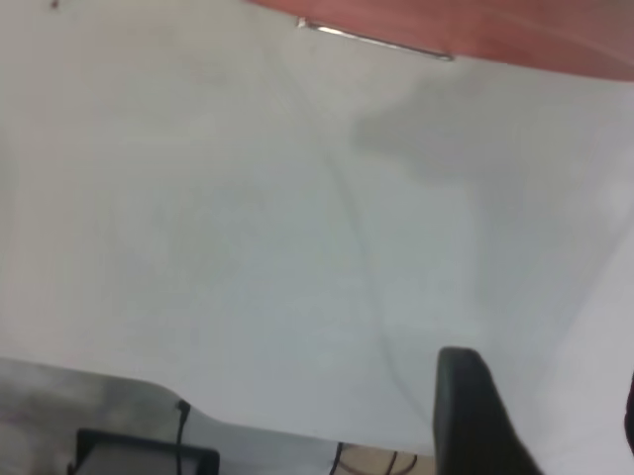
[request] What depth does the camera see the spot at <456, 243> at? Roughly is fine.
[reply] Roughly 38 centimeters.
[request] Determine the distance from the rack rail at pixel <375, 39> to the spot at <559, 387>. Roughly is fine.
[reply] It comes to 26 centimeters.
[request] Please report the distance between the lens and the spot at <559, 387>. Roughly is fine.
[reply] 41 centimeters or so.
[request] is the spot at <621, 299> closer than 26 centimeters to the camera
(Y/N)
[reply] N.
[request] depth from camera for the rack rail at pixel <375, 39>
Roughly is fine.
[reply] 34 centimeters from the camera.
